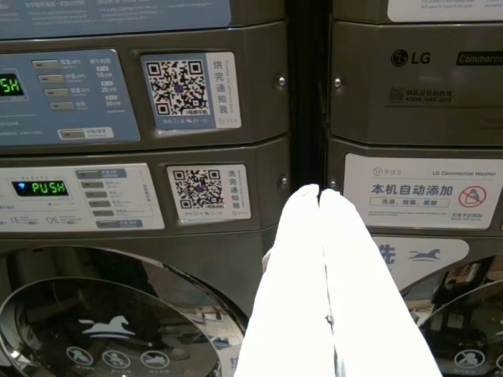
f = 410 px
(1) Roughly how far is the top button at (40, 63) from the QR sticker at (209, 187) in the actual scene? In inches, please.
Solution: 9.1in.
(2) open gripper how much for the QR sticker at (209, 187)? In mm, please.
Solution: 100mm.
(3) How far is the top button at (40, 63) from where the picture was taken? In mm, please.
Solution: 442mm.
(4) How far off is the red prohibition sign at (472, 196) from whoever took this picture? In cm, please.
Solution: 52.5cm.
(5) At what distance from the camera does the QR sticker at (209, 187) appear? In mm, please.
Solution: 548mm.
